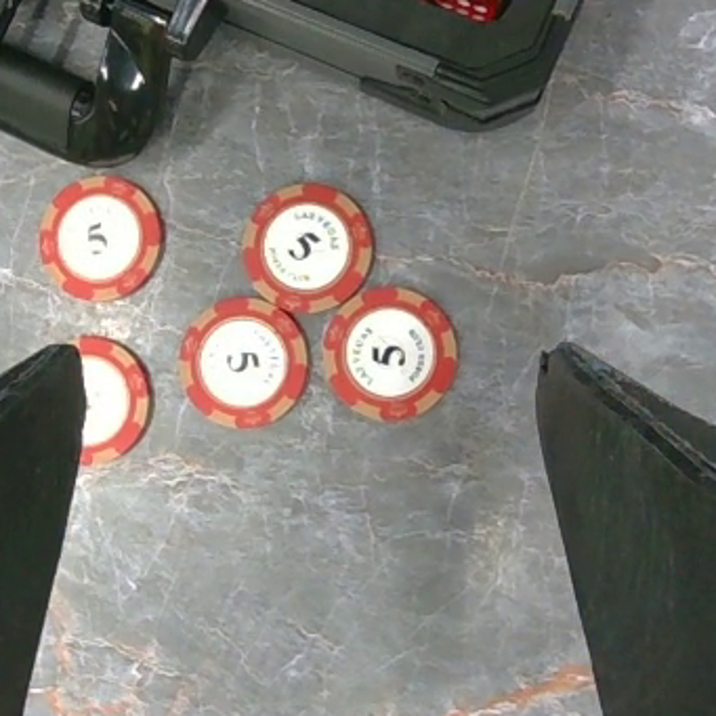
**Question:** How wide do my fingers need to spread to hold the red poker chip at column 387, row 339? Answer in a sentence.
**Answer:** The red poker chip at column 387, row 339 is roughly 1.6 inches across.

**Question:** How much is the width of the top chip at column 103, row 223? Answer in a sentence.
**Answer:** The top chip at column 103, row 223 measures 1.6 inches across.

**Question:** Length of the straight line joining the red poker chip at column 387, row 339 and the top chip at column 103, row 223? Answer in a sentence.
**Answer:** distance from the red poker chip at column 387, row 339 to the top chip at column 103, row 223 is roughly 3.8 inches

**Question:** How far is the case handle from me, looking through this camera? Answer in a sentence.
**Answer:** The camera is separated from the case handle by 10.6 inches.

